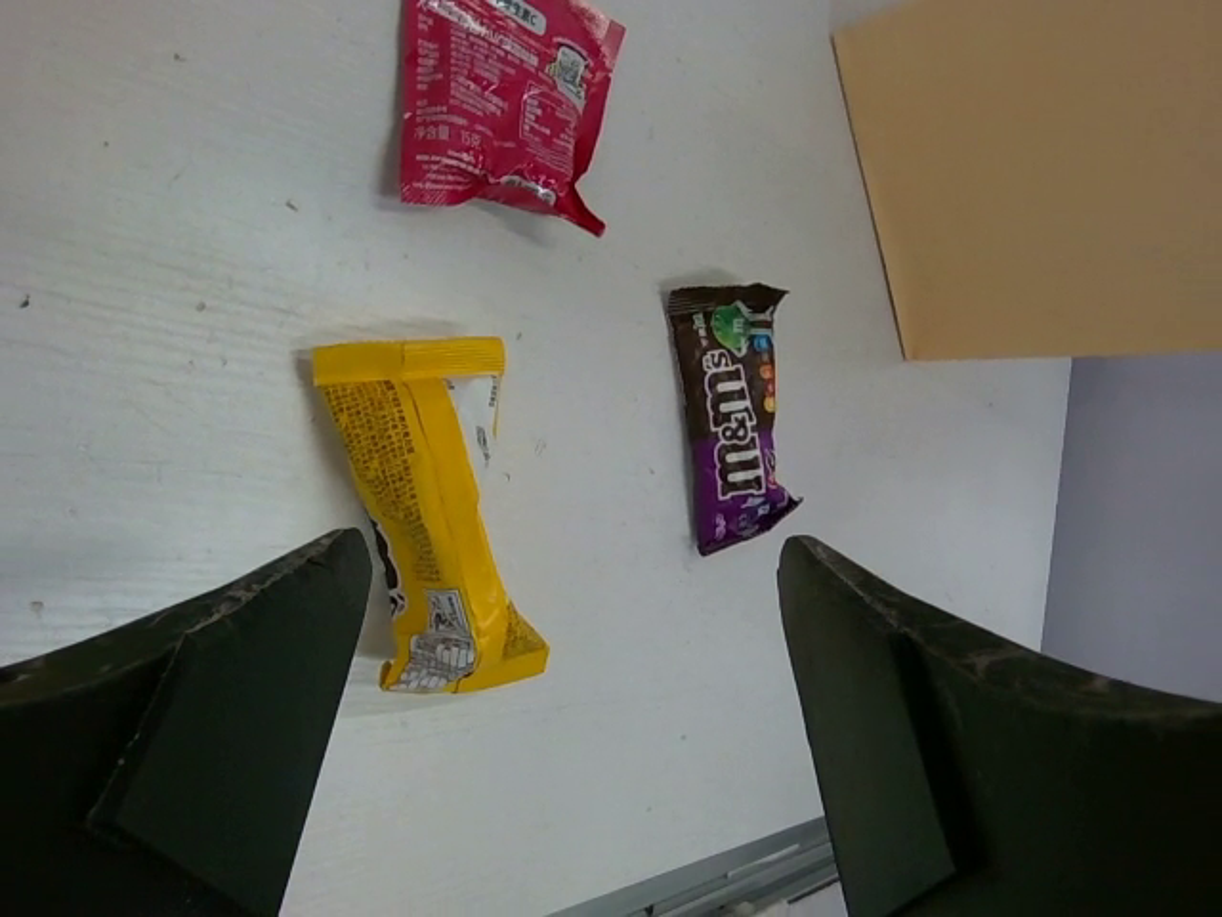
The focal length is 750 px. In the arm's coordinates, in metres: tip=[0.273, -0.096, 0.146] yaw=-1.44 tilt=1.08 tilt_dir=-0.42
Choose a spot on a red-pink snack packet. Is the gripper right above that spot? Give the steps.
Red-pink snack packet: at (506, 77)
Going straight down, the gripper lands at: (305, 507)
Error right in the image ≈ 0.067 m
Error up in the image ≈ 0.154 m
Image right, in the arm's axes = (cos(yaw), sin(yaw)) = (cos(-1.44), sin(-1.44)) = (0.130, -0.991)
Image up, in the arm's axes = (-sin(yaw), cos(yaw)) = (0.991, 0.130)
Move = error right · image right + error up · image up = 0.067 · (0.130, -0.991) + 0.154 · (0.991, 0.130) = (0.161, -0.046) m
Target = tip + move = (0.273, -0.096) + (0.161, -0.046) = (0.434, -0.142) m
Distance to move = √(0.161² + (-0.046)²) = 0.167 m
Lined up (within 0.02 m)? 0.167 ≥ 0.02, so no
